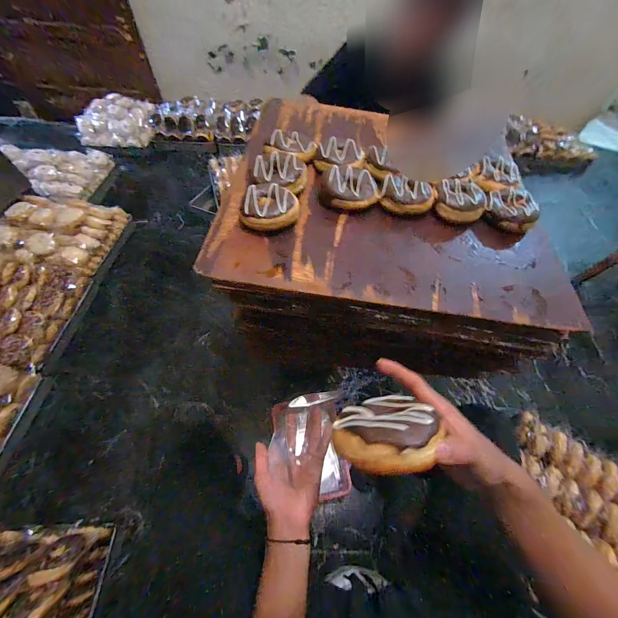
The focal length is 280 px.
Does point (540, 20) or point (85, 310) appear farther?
point (540, 20)

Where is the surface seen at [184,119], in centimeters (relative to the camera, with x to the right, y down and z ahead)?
(-78.2, -119.0, 175.6)

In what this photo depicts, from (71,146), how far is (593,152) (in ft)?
11.399

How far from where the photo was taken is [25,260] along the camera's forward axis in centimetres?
107.5

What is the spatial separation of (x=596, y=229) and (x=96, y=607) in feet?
9.375

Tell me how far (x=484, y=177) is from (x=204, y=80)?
214.8cm

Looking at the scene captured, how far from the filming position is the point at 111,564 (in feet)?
2.320

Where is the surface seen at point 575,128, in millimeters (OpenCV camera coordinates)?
(1841, -1250, 1932)

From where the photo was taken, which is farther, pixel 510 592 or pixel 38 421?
pixel 38 421

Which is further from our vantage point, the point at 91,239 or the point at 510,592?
the point at 91,239

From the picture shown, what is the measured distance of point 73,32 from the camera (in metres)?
1.679

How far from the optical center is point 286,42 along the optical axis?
1.663 m

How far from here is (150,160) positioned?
6.106 ft

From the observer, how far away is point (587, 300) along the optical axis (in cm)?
124.4

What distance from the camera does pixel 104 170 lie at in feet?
5.153

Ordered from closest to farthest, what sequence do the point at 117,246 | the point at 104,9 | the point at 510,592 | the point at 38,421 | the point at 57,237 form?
the point at 510,592 < the point at 38,421 < the point at 57,237 < the point at 117,246 < the point at 104,9

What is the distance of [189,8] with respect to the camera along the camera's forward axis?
163.4 centimetres

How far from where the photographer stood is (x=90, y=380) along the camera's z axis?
1.040m

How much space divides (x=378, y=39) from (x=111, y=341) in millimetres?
1532

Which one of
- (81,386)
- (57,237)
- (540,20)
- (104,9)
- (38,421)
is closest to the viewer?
(38,421)

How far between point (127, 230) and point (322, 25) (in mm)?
1585

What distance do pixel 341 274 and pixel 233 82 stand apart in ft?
7.050

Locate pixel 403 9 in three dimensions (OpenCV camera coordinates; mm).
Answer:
(309, -976, 909)
